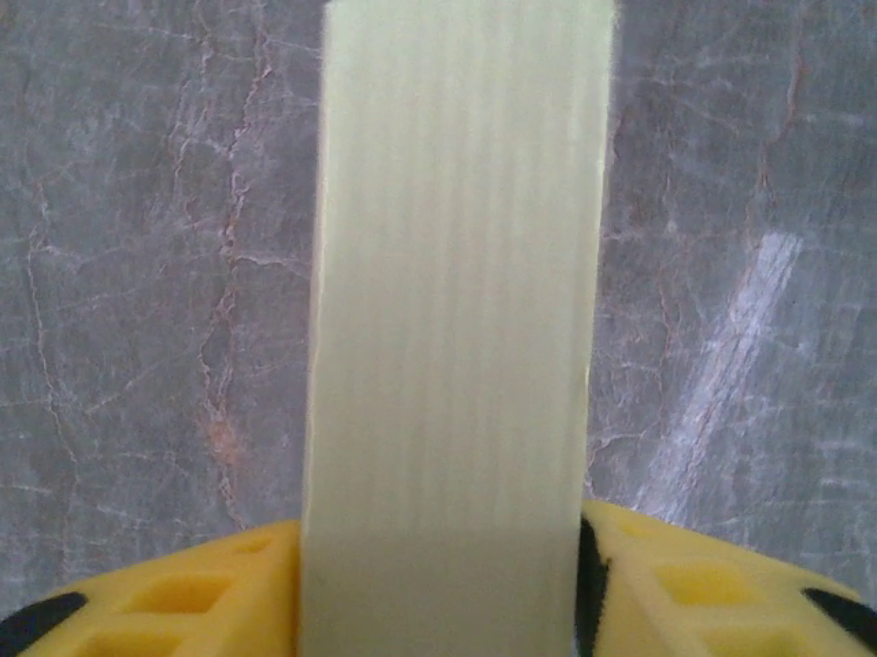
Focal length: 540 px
Aligning the claw with the box at (x=461, y=316) in the end effector's frame takes 0.3cm to the right and 4.0cm up.
The estimated depth of the box at (x=461, y=316) from the camera is 7.7cm.
